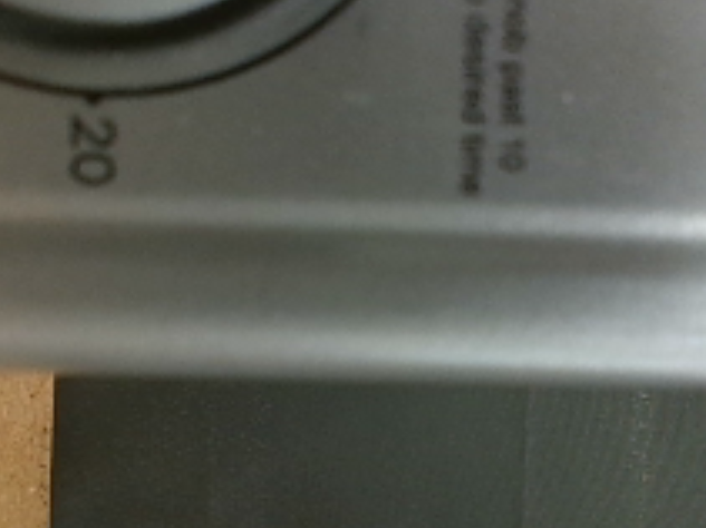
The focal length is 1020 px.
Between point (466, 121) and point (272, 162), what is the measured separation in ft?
0.041

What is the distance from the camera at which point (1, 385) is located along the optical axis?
0.362 metres

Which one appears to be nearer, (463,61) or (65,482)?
(463,61)

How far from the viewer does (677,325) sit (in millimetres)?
66

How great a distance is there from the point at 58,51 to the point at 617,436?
37.5cm

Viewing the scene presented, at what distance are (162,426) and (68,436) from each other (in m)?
0.040

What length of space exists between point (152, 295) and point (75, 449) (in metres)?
0.387

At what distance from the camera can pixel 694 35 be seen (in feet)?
0.214

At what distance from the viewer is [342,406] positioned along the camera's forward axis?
417 millimetres

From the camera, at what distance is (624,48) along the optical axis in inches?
2.55

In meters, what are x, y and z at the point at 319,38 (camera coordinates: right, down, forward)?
(-0.002, -0.014, 0.063)

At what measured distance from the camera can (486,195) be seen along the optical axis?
2.53 inches

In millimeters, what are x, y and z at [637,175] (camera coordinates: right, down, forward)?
(18, -6, 65)

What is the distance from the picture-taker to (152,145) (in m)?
0.062

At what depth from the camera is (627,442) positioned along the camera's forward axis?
0.407 metres

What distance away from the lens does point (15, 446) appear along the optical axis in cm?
37.9

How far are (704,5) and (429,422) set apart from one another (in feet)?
1.175

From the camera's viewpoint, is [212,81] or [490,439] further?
[490,439]

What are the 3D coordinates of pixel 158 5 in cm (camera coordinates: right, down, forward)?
(-1.2, -1.6, 6.1)

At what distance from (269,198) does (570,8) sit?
22 millimetres

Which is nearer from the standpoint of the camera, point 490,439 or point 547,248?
point 547,248
